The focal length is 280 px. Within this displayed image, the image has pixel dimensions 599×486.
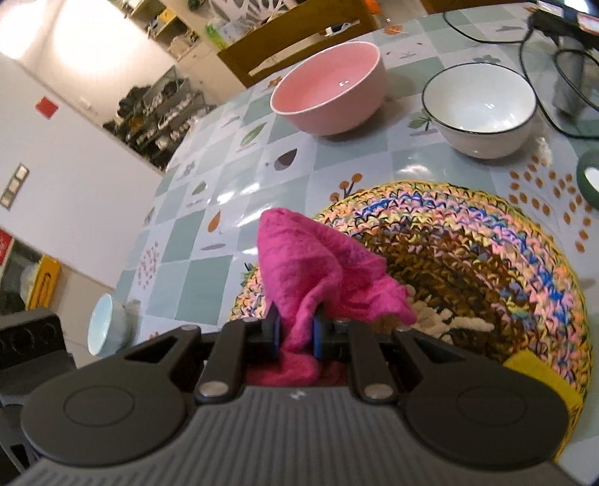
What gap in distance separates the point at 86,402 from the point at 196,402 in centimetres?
2.6

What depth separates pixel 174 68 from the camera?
263.7cm

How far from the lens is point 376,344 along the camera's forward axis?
0.077 meters

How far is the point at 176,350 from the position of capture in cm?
6.8

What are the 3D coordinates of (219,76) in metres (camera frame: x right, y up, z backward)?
(-0.871, 1.891, -2.686)

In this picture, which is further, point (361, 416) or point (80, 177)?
point (80, 177)

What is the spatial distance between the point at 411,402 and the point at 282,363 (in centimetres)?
5.5

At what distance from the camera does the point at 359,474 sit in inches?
1.27

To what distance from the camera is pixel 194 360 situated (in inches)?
2.92

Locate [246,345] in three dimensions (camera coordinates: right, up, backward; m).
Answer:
(-0.016, -0.033, -0.086)

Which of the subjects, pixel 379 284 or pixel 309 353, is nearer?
pixel 309 353

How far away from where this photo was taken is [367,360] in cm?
6.8

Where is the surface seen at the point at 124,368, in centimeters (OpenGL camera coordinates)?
(-4.3, -3.1, -5.5)

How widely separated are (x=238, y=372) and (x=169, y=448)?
28mm

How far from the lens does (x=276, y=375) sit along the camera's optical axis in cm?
9.0

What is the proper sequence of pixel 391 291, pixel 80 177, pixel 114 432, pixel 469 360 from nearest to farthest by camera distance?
pixel 114 432
pixel 469 360
pixel 391 291
pixel 80 177

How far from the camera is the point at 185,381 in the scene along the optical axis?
0.213 ft

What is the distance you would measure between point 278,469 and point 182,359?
0.042 meters

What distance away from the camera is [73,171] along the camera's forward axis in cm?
119.9

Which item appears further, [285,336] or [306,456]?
[285,336]

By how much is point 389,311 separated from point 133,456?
12.3 cm

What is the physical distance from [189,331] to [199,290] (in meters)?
0.342

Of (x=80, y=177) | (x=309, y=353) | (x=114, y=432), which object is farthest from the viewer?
(x=80, y=177)
